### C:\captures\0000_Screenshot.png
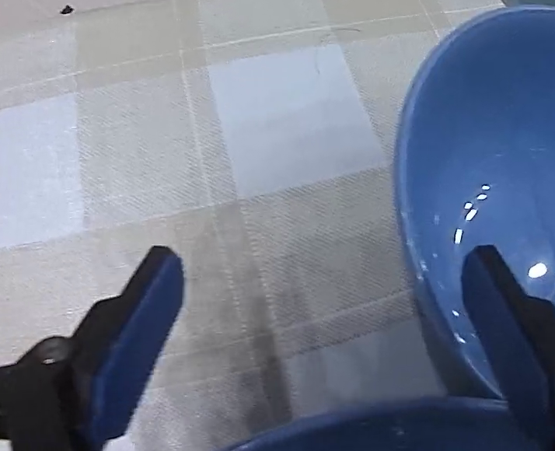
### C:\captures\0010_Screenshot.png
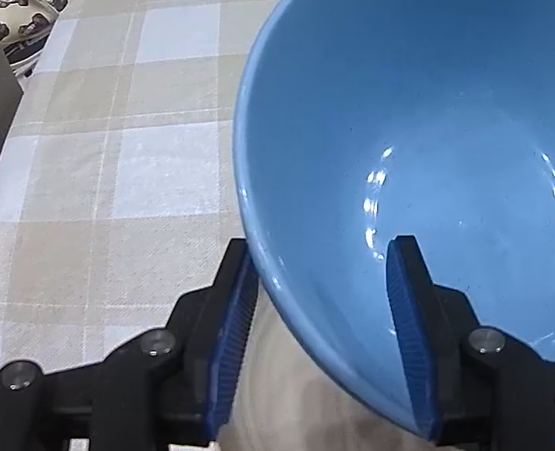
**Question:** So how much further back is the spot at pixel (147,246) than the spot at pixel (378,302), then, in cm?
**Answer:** 13.1

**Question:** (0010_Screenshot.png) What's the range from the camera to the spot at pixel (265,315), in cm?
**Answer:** 25.9

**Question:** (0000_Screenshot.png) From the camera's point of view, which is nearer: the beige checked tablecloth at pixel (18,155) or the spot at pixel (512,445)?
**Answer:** spot at pixel (512,445)

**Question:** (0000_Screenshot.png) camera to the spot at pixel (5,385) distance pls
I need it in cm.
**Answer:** 6.9

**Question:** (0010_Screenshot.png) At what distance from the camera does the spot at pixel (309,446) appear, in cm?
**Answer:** 22.8

